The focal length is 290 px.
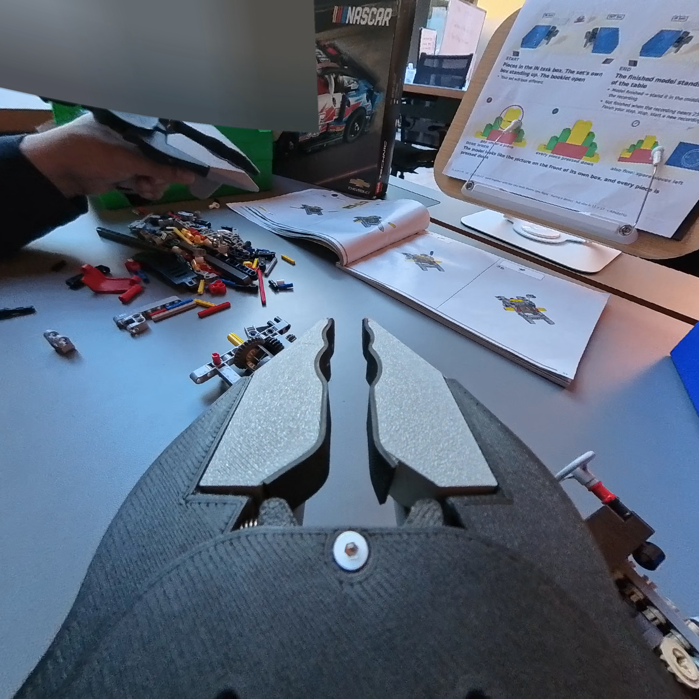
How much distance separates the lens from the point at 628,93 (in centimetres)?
33.4

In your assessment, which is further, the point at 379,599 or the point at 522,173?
the point at 522,173

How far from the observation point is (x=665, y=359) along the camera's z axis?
28.7cm

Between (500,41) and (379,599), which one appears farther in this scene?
(500,41)

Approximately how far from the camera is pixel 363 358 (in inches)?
9.97

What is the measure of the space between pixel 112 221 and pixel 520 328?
0.534 m

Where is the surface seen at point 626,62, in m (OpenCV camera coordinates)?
(0.315, -0.326, 0.333)

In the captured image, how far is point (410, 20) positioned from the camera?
0.433m

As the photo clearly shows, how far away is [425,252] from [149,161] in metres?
0.332

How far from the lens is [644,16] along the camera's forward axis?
325 millimetres

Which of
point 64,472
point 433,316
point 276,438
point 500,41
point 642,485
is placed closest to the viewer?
point 276,438

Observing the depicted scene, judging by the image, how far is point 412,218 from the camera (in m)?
0.428

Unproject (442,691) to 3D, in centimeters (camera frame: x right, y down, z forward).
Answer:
(1.2, 4.3, 3.7)

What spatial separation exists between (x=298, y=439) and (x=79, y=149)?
15.65 inches

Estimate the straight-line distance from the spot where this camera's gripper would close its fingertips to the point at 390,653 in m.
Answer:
0.126

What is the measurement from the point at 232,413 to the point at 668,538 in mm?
249

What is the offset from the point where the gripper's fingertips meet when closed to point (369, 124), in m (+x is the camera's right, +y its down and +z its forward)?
(0.034, -0.365, 0.342)

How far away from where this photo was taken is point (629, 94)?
1.093 feet

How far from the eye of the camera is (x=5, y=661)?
11.5cm

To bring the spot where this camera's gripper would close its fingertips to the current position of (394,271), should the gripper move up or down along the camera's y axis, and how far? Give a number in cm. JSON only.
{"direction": "up", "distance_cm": 8.1}

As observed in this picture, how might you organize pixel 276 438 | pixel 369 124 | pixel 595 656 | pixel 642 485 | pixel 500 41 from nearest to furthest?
pixel 595 656 → pixel 276 438 → pixel 642 485 → pixel 500 41 → pixel 369 124

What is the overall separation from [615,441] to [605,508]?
0.116 metres

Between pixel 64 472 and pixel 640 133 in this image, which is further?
pixel 640 133

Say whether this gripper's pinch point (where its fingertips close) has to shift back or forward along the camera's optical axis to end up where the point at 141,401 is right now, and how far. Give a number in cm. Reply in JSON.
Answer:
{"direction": "forward", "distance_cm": 5.2}

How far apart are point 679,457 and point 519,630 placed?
270 mm

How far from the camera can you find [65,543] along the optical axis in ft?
0.471

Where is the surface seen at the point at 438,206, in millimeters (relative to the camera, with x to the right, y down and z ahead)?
(174, -281, 576)
